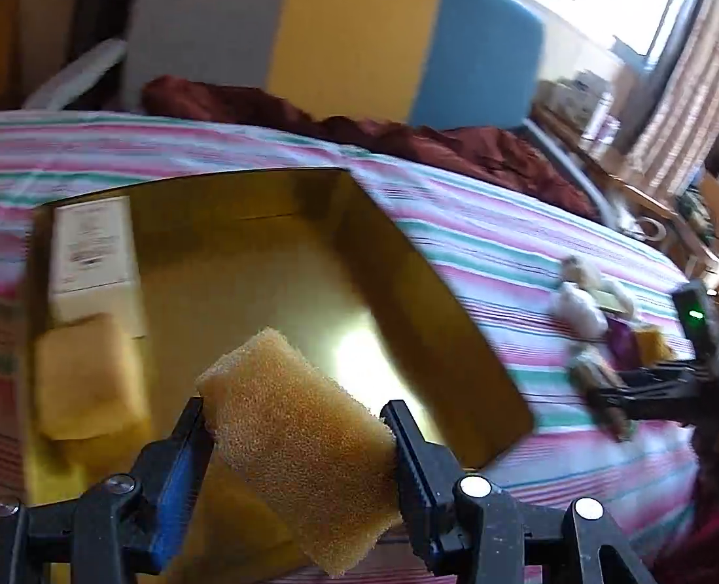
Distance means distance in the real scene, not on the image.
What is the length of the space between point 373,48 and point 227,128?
0.614m

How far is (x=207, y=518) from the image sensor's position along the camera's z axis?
18.0 cm

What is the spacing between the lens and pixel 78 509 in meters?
0.055

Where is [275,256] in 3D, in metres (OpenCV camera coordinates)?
(-0.069, -0.030, 0.329)

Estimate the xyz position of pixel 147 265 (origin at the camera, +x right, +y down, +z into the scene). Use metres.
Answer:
(-0.163, -0.021, 0.280)

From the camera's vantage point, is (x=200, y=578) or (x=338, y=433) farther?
(x=200, y=578)

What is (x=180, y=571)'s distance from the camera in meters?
0.154

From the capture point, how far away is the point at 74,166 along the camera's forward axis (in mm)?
338

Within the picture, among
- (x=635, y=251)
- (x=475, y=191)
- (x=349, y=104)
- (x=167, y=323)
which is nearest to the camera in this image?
(x=167, y=323)

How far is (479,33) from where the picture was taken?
902 millimetres

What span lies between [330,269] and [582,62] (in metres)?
1.616

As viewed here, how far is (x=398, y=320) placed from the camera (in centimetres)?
32.3

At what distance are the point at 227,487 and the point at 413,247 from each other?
21.4 centimetres

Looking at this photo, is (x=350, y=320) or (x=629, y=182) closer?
(x=350, y=320)

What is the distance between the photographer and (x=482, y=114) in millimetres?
1039

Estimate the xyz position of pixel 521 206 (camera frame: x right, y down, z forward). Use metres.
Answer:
(0.257, -0.132, 0.584)

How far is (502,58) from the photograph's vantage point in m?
0.954

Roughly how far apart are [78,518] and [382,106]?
1069 mm

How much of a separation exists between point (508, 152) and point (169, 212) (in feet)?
2.276

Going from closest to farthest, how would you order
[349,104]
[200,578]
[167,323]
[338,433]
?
[338,433]
[200,578]
[167,323]
[349,104]

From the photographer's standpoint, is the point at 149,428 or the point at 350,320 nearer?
the point at 149,428

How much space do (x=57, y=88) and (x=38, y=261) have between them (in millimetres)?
538

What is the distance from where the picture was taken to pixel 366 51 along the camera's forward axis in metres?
0.878
